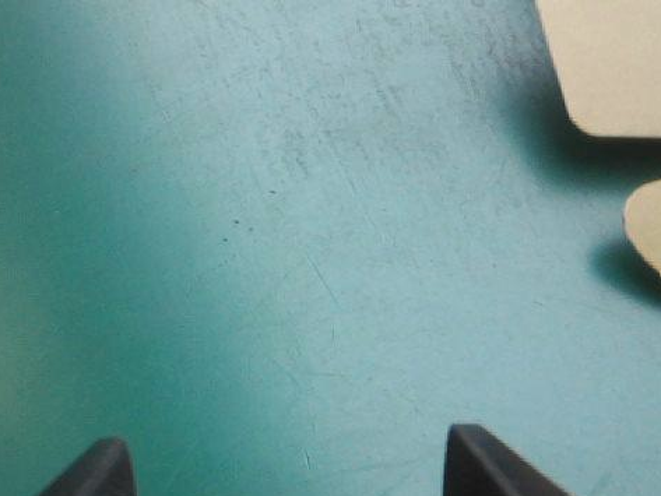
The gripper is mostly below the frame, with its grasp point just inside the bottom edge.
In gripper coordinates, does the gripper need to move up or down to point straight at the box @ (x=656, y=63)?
up

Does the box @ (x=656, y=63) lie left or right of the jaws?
right

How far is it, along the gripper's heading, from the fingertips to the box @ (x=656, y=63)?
34.2cm

